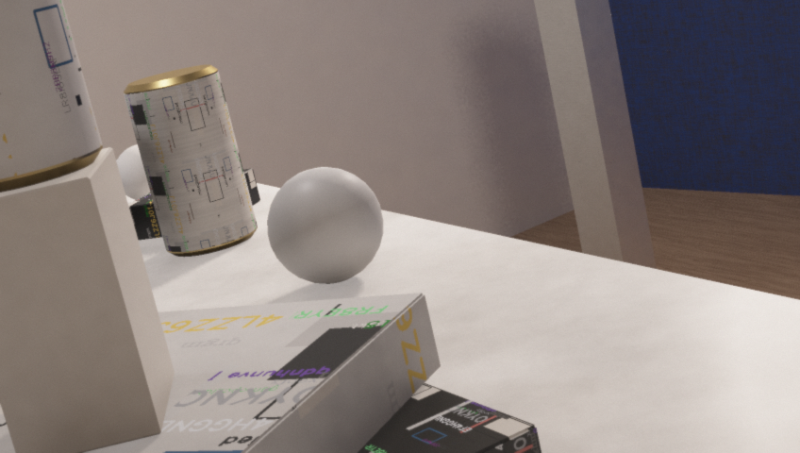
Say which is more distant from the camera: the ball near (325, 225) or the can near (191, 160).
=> The can
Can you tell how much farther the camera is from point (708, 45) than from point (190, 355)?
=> 366.3cm
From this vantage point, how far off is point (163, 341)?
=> 49.7cm
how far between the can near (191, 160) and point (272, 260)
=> 9.7cm
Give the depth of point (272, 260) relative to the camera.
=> 83.4cm
